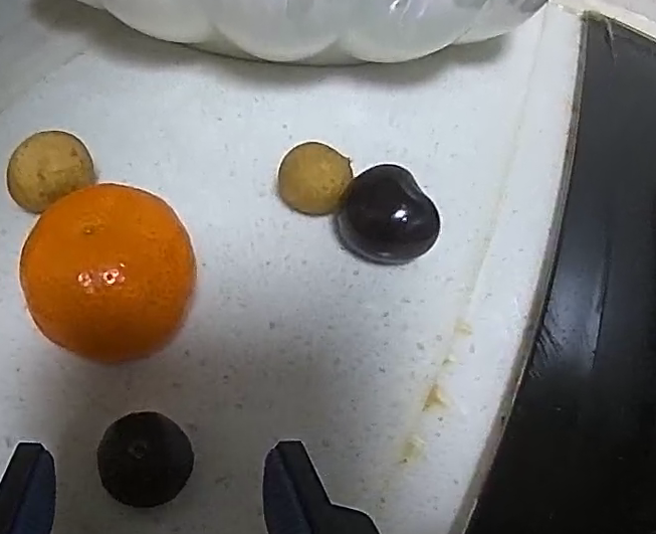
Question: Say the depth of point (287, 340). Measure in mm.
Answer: 166

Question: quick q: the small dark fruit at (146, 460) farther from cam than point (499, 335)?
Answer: No

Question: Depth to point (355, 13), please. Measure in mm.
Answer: 193

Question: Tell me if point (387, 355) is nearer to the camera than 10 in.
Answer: Yes

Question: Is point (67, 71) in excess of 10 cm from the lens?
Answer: Yes

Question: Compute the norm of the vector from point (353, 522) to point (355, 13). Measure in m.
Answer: 0.158

